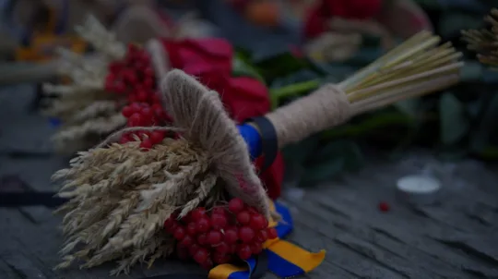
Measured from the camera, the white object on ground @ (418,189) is 71.6cm away.
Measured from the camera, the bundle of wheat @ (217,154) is 58.2cm away.
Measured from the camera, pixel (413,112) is 77.8cm away.
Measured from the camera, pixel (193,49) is 71.0cm away.
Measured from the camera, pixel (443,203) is 71.2cm away.
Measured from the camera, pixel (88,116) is 69.1cm away.
